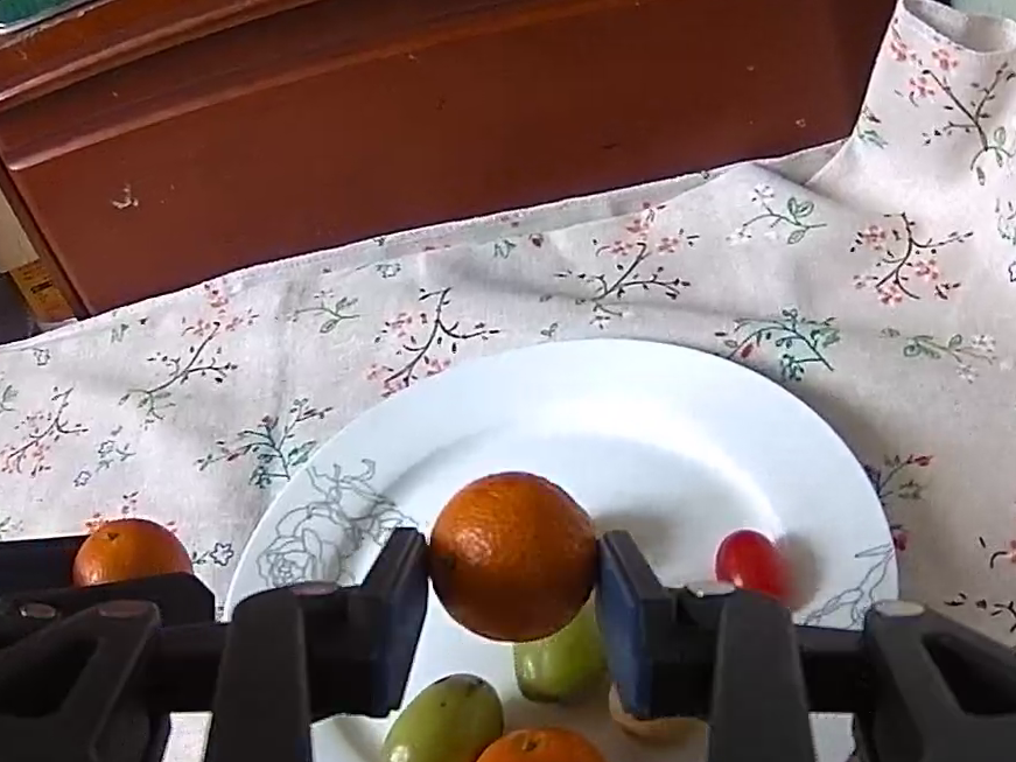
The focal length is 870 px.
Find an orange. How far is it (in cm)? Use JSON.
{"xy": [509, 549], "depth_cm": 13.6}
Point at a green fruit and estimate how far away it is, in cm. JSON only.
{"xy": [450, 722], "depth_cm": 20.7}
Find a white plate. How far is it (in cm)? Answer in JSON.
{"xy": [678, 448], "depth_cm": 28.6}
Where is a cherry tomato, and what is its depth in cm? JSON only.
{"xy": [749, 559], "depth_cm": 23.0}
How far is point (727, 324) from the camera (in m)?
0.32
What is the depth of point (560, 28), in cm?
33.9
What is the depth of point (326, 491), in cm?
29.8
